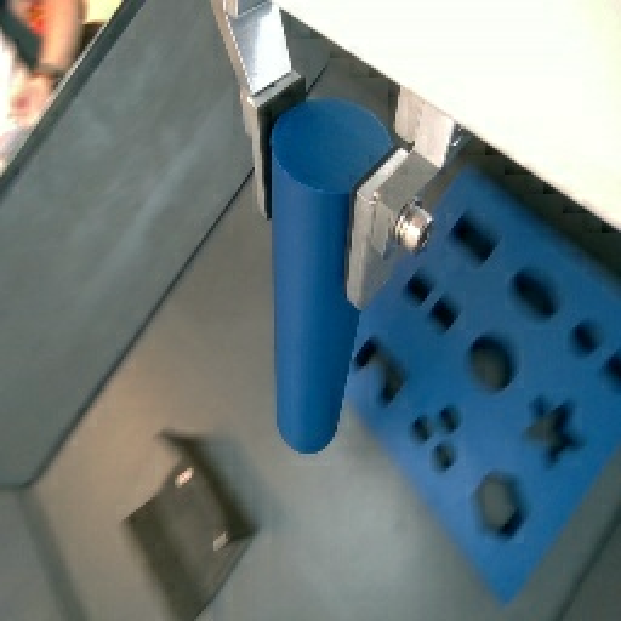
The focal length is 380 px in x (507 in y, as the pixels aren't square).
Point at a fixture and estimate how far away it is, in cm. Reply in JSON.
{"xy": [187, 522], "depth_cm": 45.3}
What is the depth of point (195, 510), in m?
0.45
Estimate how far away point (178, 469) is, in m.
0.47
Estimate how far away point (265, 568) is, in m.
0.42
